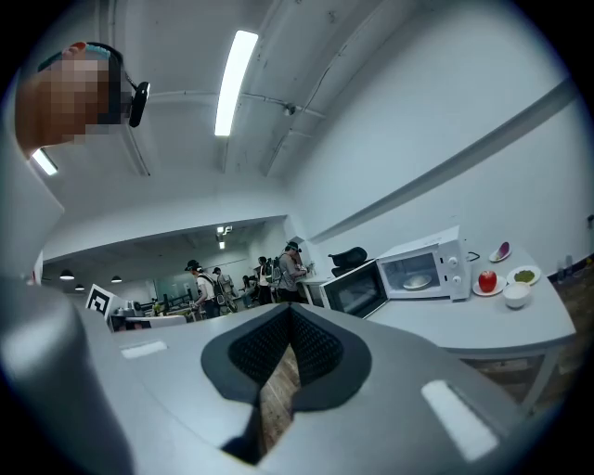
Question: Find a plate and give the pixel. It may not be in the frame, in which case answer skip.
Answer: (415, 280)

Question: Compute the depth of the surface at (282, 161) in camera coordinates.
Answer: About 2.70 metres.

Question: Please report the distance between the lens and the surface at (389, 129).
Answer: About 1.14 metres.

